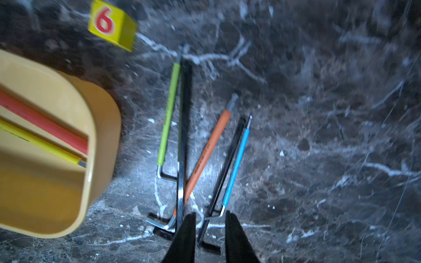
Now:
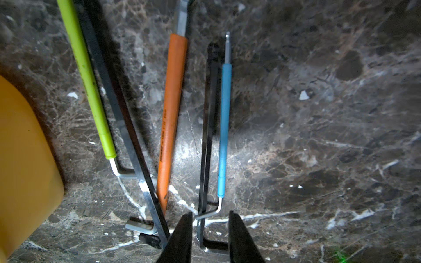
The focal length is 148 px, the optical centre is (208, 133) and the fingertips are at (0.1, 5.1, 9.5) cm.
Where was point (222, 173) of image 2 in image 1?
[229, 189]
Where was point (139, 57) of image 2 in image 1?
[201, 112]
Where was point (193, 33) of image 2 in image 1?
[234, 110]
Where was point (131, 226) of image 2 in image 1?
[150, 220]
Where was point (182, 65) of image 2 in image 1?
[225, 124]
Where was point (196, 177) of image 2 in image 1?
[210, 189]
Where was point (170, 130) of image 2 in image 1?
[207, 156]
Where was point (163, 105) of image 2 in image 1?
[207, 141]
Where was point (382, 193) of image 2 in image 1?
[318, 220]
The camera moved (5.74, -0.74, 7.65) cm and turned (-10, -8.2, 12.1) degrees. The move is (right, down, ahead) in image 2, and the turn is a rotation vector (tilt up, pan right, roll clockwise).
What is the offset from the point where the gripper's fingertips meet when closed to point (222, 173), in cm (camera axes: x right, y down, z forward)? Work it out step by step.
In image 1: (229, 189)
Lens distortion: small
Without the rotation = (229, 189) rotated by (10, 8.2, -12.1) degrees = (258, 155)
Parallax in x = 258 - 222 = 36 px
Pixels from centre = 258 - 208 = 50 px
Depth = (focal length * move right - pixels from centre * move ahead) / parallax = (148 * 5.74 - 50 * 7.65) / 36 = (849.52 - 382.5) / 36 = 467.02 / 36 = 13.0 cm
Right of the camera ~ 1.2 cm
Down from the camera ~ 3.2 cm
Offset = (right, down, depth) - fingertips = (1.2, 3.2, 13.0) - (0.1, 5.1, 9.5) = (1.1, -1.9, 3.5) cm
Between the fingers? no
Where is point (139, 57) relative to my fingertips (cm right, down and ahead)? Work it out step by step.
In image 1: (201, 112)
Lens distortion: small
Without the rotation = (201, 112) rotated by (10, 8.2, -12.1) degrees = (215, 85)
Parallax in x = 215 - 139 = 76 px
Pixels from centre = 215 - 208 = 7 px
Depth = (focal length * move right - pixels from centre * move ahead) / parallax = (148 * 5.74 - 7 * 7.65) / 76 = (849.52 - 53.55) / 76 = 795.97 / 76 = 10.5 cm
Right of the camera ~ -4.9 cm
Down from the camera ~ -5.1 cm
Offset = (right, down, depth) - fingertips = (-4.9, -5.1, 10.5) - (0.1, 5.1, 9.5) = (-5.0, -10.2, 1.0) cm
Between the fingers? no
